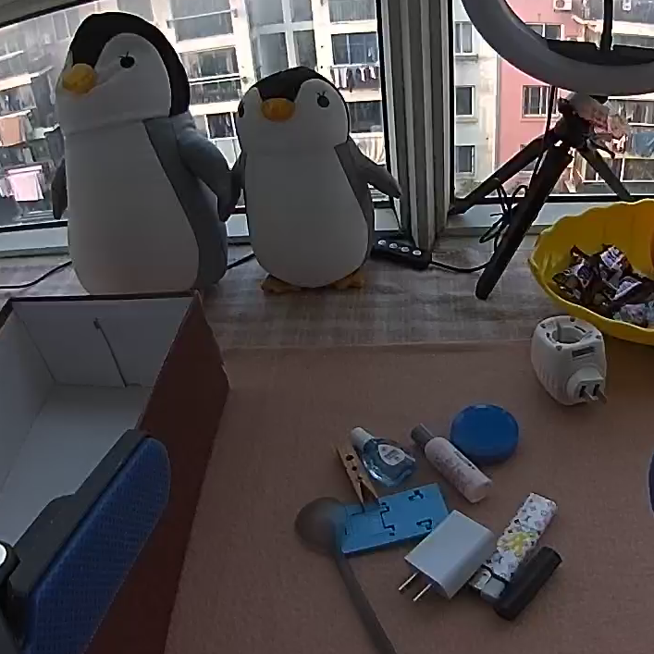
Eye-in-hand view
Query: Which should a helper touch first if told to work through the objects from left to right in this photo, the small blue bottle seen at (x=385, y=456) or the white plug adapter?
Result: the small blue bottle
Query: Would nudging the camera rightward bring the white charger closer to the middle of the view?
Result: yes
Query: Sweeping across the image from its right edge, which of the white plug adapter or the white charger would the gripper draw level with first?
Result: the white plug adapter
